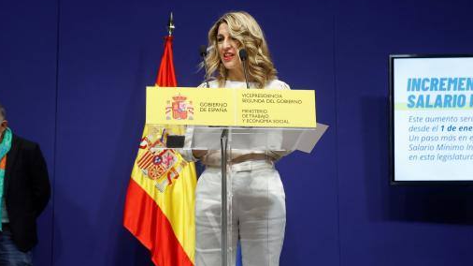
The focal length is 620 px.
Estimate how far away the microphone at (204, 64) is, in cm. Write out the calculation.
Edge pixels: (204, 45), (205, 86)
True size across the line of sight ≈ 14.2 cm
Apparent size = √((205 - 204)² + (86 - 45)²) = 41 px
Distance = focal length · true size / apparent size = 620 · 14.2 / 41 = 214.7 cm
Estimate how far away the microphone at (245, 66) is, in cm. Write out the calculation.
Edge pixels: (241, 48), (250, 88)
True size across the line of sight ≈ 13.2 cm
Apparent size = √((250 - 241)² + (88 - 48)²) = 41 px
Distance = focal length · true size / apparent size = 620 · 13.2 / 41 = 199.6 cm
